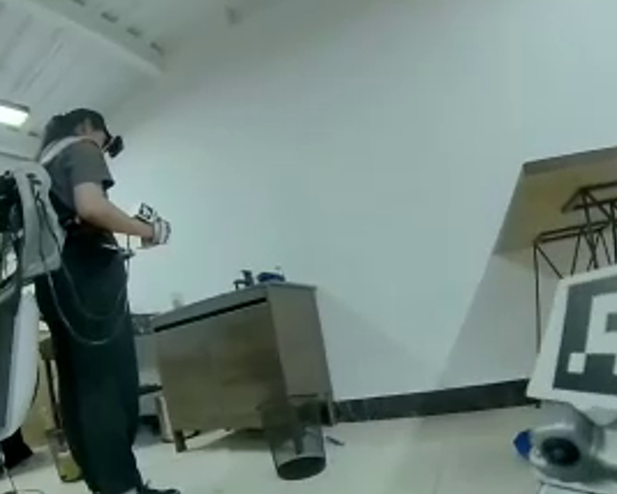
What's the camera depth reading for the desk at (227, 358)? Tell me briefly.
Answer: Approximately 1.47 m.
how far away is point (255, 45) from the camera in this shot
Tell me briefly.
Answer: Point (255, 45) sits about 2.31 m away.
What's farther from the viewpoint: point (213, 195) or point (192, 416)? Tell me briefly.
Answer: Probably point (213, 195).
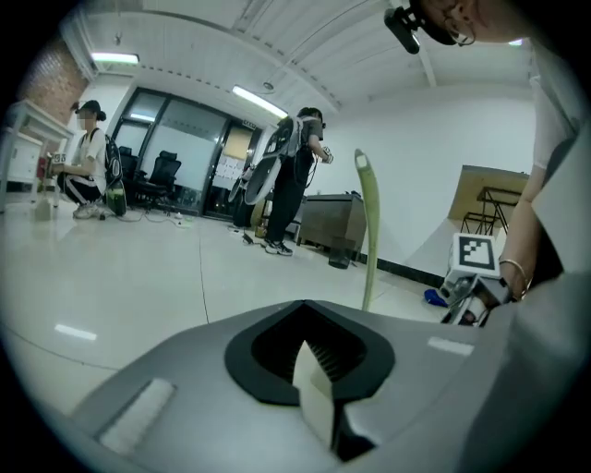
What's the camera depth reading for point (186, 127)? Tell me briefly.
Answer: Approximately 2.18 m.
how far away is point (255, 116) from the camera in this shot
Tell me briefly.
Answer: Point (255, 116) sits about 2.75 m away.
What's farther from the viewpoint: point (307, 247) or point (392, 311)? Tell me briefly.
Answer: Probably point (307, 247).
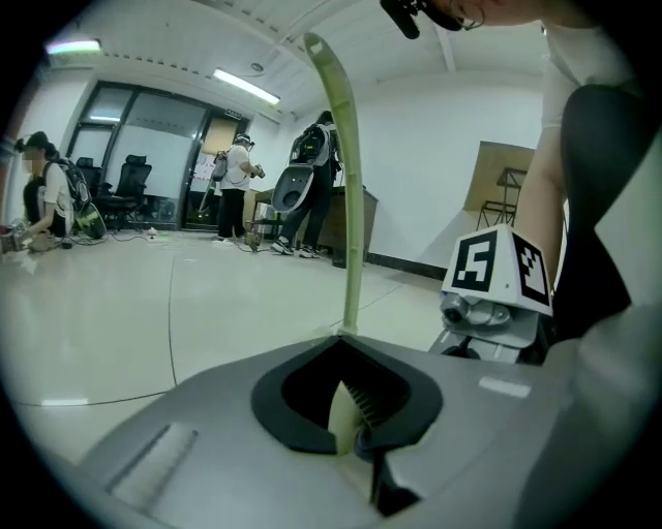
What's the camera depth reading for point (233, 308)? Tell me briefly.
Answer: Approximately 0.36 m.
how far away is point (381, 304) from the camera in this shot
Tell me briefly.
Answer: Point (381, 304) sits about 0.57 m away.
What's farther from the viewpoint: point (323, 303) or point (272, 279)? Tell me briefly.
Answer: Probably point (272, 279).
